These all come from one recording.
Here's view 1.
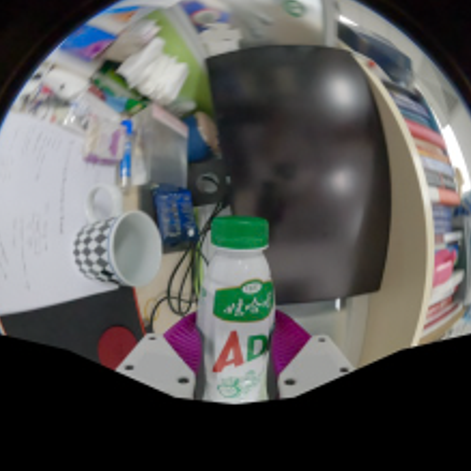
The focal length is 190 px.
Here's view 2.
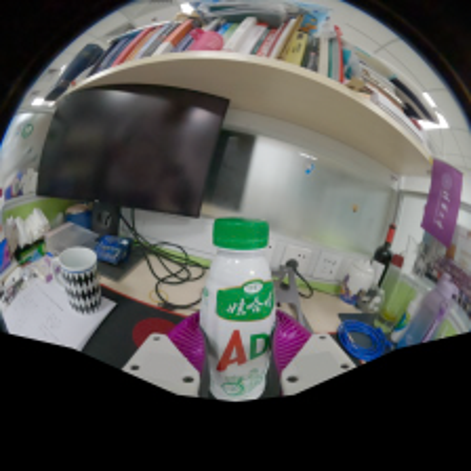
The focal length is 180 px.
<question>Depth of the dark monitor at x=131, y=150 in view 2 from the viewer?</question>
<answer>It's about 35.0 cm away.</answer>
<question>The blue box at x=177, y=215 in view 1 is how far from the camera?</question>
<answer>Close to 36.6 cm.</answer>
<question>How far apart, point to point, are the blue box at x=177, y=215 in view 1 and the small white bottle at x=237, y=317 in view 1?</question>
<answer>It comes to 30.5 cm.</answer>
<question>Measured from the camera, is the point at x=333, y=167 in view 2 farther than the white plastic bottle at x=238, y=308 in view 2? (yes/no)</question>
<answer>Yes.</answer>
